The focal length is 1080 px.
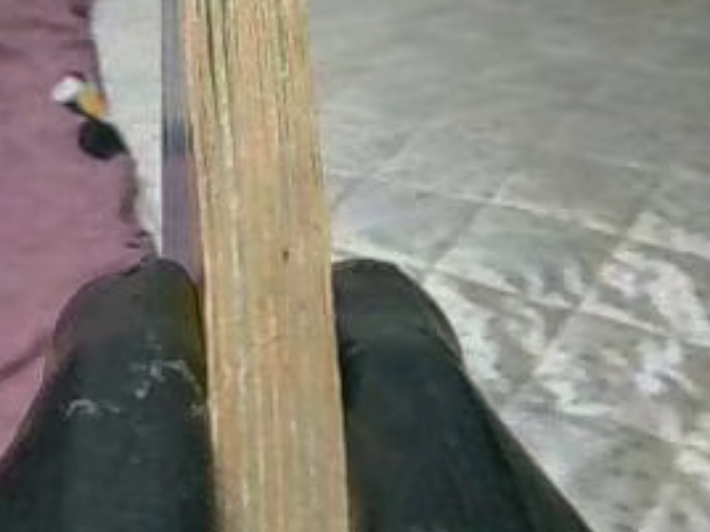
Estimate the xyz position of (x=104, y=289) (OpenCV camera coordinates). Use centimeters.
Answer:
(-2.0, 0.2, 8.4)

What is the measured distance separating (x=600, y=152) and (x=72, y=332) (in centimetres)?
82.6

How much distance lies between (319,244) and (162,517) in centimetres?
2.6

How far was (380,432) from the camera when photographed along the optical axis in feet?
0.228

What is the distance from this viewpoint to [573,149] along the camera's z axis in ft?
2.878

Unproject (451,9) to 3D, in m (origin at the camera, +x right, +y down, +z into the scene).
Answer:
(0.095, -0.263, 1.126)

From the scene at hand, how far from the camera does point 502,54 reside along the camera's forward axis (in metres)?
1.027

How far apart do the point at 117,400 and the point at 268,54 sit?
33 millimetres

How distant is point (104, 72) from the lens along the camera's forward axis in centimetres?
101.1

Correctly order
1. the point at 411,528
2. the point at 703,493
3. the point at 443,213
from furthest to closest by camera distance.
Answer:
the point at 443,213
the point at 703,493
the point at 411,528

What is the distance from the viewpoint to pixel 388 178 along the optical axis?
840 mm

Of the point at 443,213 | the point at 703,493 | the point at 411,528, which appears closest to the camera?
the point at 411,528

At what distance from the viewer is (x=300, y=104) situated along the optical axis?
85 mm

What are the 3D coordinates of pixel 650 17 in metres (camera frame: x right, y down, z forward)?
(0.281, -0.242, 1.100)

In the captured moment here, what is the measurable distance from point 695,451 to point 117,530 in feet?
1.915

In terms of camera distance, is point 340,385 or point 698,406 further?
point 698,406

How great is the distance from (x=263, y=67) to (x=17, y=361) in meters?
0.568

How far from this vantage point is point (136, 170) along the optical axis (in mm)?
832

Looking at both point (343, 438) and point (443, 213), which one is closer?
point (343, 438)

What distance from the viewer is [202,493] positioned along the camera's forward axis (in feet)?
0.209

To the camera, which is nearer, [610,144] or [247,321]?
[247,321]

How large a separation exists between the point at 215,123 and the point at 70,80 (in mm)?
856

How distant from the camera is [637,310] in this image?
70.6cm
